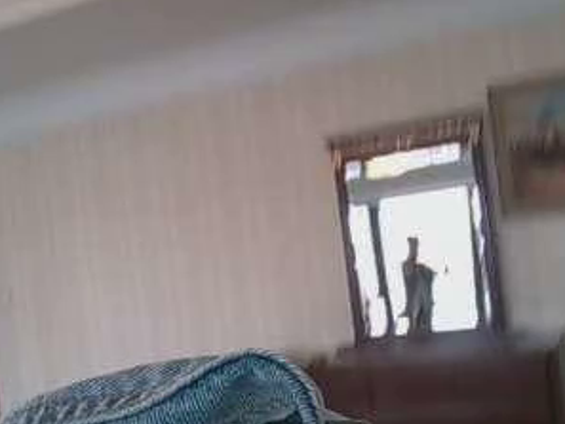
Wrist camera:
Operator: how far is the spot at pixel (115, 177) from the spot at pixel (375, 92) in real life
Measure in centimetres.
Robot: It's about 155.9cm.
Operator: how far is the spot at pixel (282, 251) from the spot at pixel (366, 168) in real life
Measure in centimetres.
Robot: It's about 61.7cm.
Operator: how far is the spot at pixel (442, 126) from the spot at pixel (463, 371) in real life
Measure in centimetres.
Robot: It's about 115.6cm.
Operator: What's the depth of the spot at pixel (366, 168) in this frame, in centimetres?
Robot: That's 362.1cm.
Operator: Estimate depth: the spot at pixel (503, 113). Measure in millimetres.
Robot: 3420mm or so.
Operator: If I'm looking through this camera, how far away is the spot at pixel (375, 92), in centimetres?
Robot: 366.9cm, roughly.
